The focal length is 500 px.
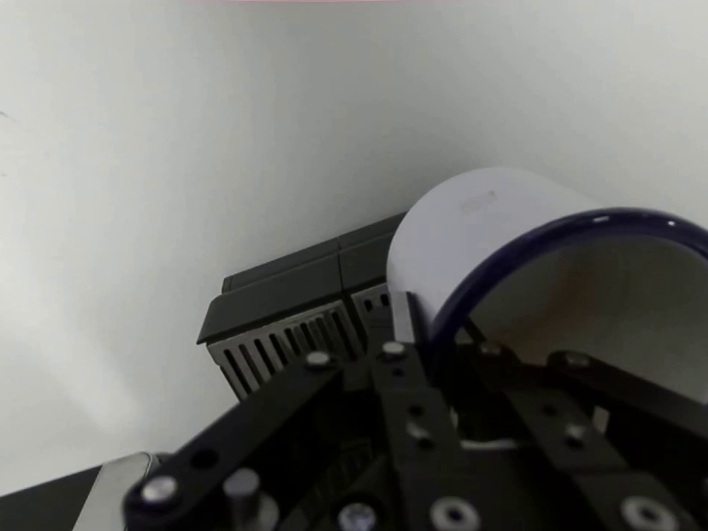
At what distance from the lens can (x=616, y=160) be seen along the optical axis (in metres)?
0.284

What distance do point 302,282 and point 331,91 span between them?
9.9cm

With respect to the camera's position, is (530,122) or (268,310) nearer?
(268,310)

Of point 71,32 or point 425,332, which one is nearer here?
point 425,332

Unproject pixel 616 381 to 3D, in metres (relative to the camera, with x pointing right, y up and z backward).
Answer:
(0.058, -0.026, -0.117)

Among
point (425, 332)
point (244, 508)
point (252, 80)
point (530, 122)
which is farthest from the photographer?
point (530, 122)

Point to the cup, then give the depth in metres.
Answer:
[478, 214], 0.162 metres

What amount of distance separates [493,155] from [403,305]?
15.2 centimetres

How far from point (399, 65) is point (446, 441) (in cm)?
21.2

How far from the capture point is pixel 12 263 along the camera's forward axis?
28.0 centimetres

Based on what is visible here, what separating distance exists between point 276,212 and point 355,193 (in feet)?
0.148

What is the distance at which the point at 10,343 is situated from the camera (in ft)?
0.987

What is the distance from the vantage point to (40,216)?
269 mm

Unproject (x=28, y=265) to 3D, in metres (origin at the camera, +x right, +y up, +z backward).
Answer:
(-0.190, 0.000, -0.281)

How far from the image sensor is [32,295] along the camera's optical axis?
0.289 meters

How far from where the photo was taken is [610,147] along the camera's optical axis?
281mm

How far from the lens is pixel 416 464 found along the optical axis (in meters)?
0.081

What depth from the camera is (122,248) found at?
0.923 feet
